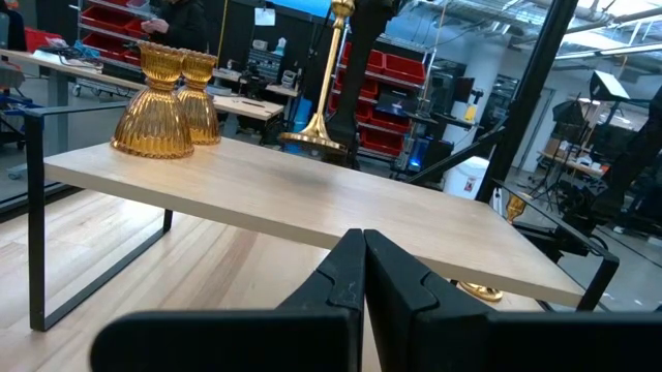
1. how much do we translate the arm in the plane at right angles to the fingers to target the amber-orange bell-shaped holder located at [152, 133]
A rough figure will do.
Move the gripper 0.17 m to the left and 0.00 m up.
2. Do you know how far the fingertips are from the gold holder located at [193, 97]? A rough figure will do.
That's about 0.31 m.
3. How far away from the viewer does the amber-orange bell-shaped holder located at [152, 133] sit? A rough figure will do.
I'd say 0.29 m.
